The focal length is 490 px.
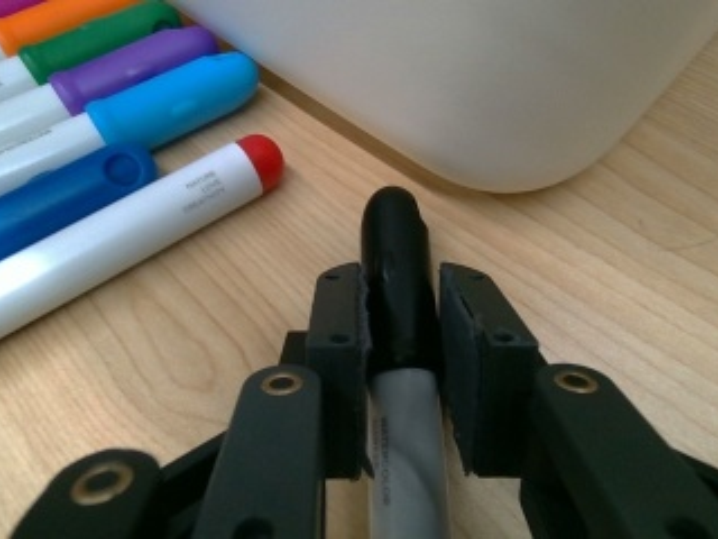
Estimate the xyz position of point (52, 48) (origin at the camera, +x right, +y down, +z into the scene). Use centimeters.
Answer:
(-8.9, -6.4, 14.0)

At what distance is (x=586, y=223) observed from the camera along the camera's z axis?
0.129m

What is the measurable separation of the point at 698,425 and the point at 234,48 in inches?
6.17

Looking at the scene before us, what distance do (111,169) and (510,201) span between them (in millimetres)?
103

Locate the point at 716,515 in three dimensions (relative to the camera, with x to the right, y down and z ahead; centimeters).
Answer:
(3.5, 2.4, 4.7)

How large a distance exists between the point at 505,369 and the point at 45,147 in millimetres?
122

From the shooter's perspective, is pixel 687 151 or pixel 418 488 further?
pixel 687 151

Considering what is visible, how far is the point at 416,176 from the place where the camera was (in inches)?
5.37

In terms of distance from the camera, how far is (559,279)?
12.1 centimetres

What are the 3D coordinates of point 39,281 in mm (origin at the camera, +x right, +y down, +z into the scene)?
(-70, 3, 106)

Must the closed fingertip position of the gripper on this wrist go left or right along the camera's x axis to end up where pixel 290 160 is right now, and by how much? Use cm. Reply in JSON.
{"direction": "left", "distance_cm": 2.9}

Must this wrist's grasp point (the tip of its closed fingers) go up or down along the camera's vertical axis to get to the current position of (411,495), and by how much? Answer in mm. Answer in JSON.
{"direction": "down", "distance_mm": 26}

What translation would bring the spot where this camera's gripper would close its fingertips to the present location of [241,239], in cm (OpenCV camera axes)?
(-4.0, -1.6, 1.4)

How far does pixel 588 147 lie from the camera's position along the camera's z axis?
0.366 feet

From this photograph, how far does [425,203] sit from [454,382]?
0.062m

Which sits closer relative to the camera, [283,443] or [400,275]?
[283,443]

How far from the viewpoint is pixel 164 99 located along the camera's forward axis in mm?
131

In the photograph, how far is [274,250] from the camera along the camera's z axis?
0.125m

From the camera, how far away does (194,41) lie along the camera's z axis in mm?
142

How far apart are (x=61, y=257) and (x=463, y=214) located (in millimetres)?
98

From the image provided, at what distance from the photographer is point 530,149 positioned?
108 millimetres

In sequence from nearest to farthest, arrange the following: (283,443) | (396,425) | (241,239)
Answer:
1. (283,443)
2. (396,425)
3. (241,239)

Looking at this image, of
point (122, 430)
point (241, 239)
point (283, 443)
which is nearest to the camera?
point (283, 443)

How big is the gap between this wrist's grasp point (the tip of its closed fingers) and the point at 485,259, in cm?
2.8

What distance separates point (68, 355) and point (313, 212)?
0.221 feet

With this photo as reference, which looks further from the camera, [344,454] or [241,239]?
[241,239]

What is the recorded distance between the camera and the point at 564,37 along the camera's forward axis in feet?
0.273
